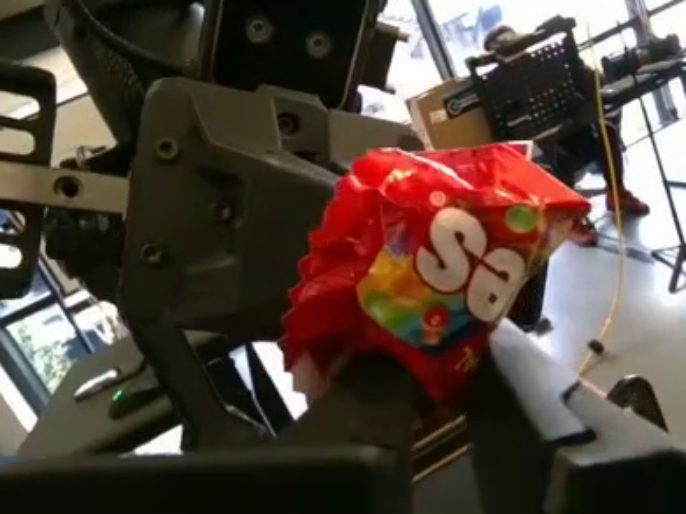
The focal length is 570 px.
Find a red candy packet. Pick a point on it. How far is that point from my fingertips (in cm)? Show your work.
Where the fingertips would meet: at (448, 334), depth ≈ 10.9 cm
Red candy packet: at (446, 220), depth ≈ 7.8 cm
Forward = object depth − fingertip depth = 7.8 − 10.9 = -3.1 cm
Right of the fingertips ≈ -0.3 cm
Down from the fingertips ≈ -2.1 cm
Straight-line distance = √(forward² + right² + down²) = √((-3.1)² + (-0.3)² + (-2.1)²) = 3.8 cm
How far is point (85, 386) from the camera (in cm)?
122.6
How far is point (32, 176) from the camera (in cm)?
13.4
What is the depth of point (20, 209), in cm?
13.3
